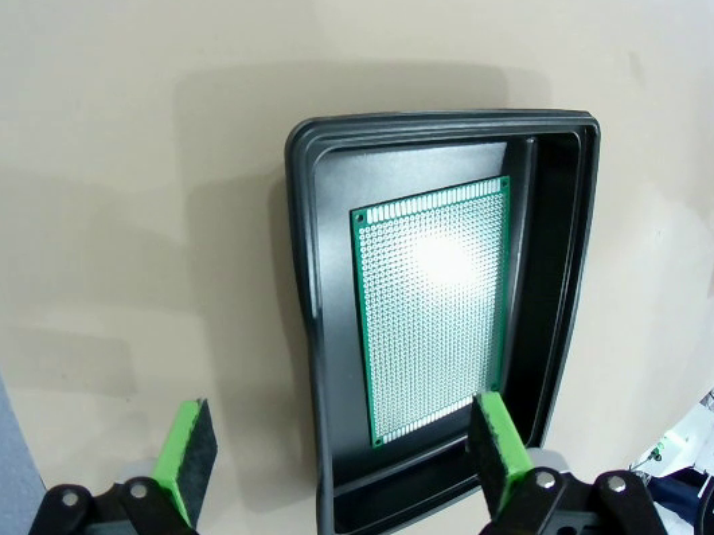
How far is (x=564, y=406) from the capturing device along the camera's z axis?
1.036 ft

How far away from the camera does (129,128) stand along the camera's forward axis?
131mm

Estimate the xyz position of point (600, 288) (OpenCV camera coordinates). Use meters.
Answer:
(0.157, 0.014, 0.286)

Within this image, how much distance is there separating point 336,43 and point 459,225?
3.65 inches

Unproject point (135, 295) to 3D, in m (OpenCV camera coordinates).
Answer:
(-0.073, 0.009, 0.148)

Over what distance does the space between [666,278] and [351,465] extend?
0.296 meters

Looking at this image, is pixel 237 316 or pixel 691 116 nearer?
pixel 237 316

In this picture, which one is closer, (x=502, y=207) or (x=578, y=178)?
(x=578, y=178)

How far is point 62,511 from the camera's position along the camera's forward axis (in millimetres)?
84

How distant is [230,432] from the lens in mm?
185

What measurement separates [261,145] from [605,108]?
0.637 ft

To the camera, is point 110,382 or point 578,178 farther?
point 578,178

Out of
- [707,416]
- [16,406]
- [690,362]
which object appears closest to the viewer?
[16,406]

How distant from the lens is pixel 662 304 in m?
0.355

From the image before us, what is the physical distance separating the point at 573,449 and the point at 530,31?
32.0 cm

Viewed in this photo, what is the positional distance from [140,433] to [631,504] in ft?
0.536

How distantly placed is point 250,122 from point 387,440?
0.532 feet

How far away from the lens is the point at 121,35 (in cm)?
12.0

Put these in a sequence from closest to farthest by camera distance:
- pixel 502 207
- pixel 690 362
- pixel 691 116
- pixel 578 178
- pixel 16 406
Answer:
pixel 16 406
pixel 578 178
pixel 502 207
pixel 691 116
pixel 690 362

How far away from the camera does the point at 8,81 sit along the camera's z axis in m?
0.107

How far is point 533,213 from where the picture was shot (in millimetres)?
219

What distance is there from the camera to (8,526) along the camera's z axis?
3.039ft

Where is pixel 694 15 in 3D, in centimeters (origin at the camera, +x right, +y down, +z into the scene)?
(25.5, -18.6, 26.4)
